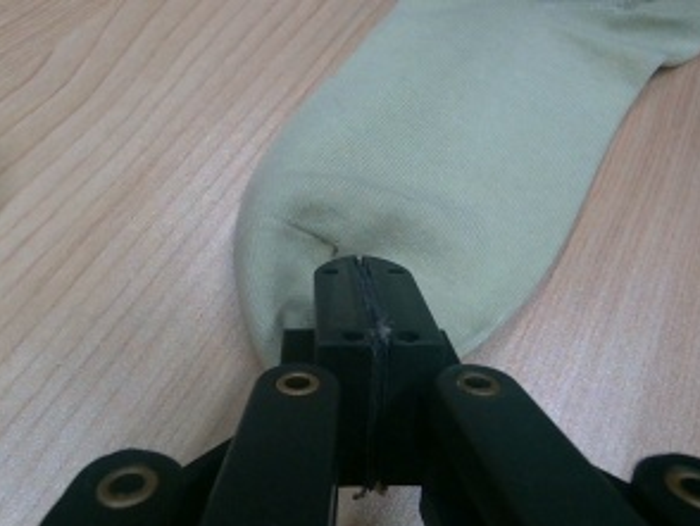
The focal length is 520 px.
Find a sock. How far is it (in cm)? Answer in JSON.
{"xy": [427, 170], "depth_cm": 13.1}
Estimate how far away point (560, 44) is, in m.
0.158
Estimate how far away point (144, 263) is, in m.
0.119
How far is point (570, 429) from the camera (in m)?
0.106
